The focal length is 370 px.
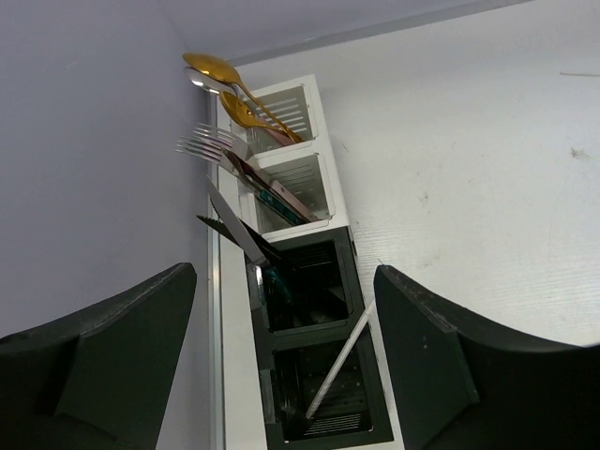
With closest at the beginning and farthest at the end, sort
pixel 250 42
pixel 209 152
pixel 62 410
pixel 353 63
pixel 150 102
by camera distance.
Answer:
pixel 62 410 → pixel 209 152 → pixel 150 102 → pixel 353 63 → pixel 250 42

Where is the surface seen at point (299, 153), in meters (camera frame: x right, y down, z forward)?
(0.004, -0.082, 0.388)

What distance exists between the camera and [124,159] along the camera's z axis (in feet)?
1.286

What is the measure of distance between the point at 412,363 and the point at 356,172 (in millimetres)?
432

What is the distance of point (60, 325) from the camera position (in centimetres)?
8.5

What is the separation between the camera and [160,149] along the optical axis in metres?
0.473

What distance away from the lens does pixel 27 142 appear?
0.901 feet

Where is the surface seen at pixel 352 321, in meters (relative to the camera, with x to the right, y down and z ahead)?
(0.051, 0.080, 0.326)

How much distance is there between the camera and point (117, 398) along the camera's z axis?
88mm

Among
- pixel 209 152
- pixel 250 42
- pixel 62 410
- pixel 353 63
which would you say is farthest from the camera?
pixel 250 42

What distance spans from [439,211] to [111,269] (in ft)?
1.267

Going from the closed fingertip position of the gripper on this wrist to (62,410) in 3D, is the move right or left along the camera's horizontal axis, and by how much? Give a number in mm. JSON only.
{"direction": "left", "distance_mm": 38}

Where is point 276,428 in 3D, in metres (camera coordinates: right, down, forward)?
(-0.017, 0.171, 0.314)

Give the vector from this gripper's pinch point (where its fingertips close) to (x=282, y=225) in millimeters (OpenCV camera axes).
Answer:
(-11, -24, 300)

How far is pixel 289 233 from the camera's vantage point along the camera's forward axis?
0.363m

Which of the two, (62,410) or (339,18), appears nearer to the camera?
(62,410)

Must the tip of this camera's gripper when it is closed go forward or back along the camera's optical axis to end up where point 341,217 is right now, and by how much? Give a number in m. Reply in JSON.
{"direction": "forward", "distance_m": 0.208}

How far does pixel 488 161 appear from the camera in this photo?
0.477 metres

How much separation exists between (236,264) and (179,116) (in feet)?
0.772

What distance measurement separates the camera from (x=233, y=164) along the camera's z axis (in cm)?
37.3

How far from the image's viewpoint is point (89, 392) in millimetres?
77

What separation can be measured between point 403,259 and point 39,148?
394 millimetres

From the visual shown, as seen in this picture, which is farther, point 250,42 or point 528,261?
point 250,42

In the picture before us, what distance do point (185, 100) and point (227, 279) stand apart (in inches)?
11.29

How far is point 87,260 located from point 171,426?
207 millimetres

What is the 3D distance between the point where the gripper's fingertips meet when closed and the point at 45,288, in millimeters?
222
